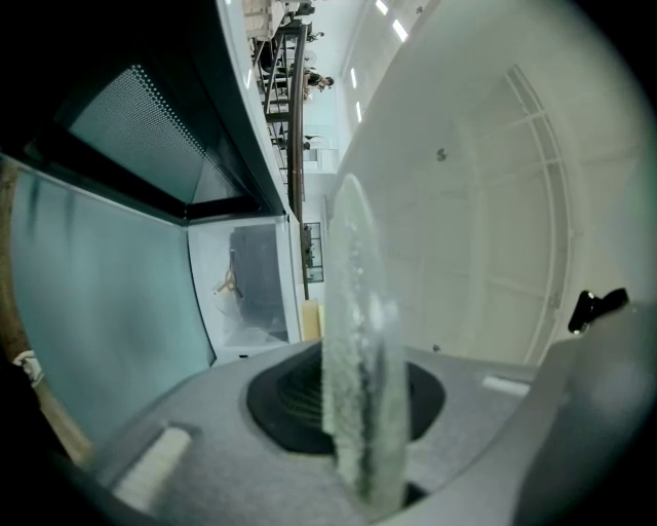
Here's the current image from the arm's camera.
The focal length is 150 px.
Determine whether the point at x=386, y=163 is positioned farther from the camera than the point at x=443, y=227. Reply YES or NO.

YES

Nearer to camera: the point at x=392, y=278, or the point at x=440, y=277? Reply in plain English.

Should be the point at x=440, y=277.

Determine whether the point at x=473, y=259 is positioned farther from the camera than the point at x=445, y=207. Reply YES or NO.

NO

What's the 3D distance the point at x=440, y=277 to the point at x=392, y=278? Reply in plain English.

~5.7 feet

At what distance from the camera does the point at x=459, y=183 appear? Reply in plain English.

7.1 feet, roughly.

